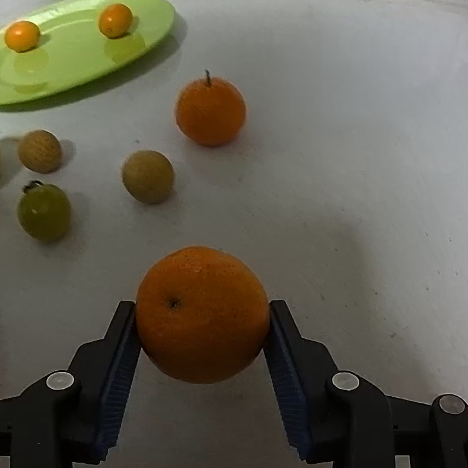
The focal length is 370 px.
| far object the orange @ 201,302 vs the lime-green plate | the lime-green plate |
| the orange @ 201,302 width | 39 mm |
